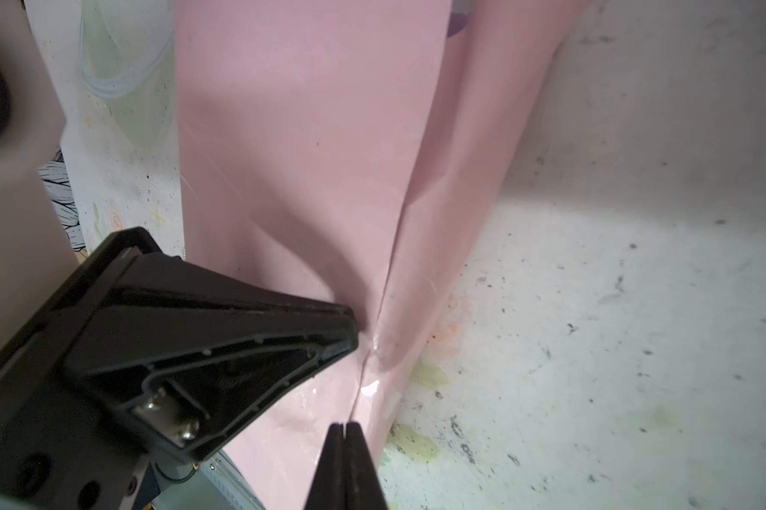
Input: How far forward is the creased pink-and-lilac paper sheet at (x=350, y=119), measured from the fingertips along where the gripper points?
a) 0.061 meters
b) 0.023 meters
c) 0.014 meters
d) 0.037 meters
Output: d
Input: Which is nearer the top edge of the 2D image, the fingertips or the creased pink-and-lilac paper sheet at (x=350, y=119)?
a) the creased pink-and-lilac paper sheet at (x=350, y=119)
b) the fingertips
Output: a
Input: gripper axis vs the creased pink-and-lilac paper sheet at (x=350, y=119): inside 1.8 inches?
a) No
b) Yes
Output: a
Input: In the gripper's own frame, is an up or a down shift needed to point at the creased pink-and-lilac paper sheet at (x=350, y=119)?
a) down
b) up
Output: b
